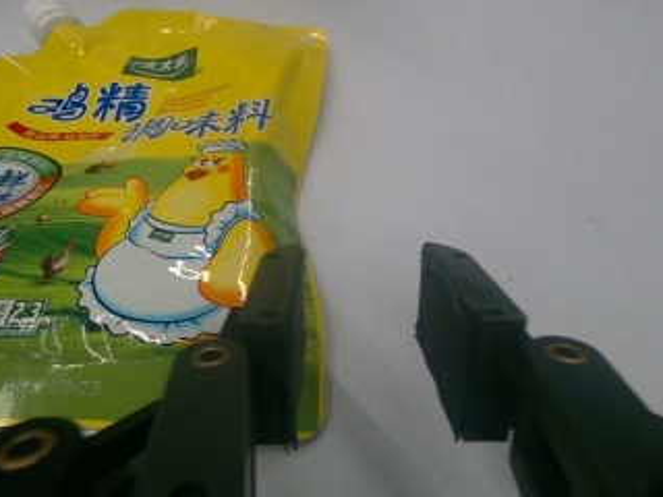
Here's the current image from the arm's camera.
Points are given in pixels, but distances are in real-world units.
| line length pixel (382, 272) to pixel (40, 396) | 0.106 metres |
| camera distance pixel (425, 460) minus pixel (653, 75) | -0.115 metres |
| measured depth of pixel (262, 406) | 0.074 metres |
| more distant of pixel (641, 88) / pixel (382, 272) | pixel (641, 88) |
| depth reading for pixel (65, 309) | 0.118 metres |
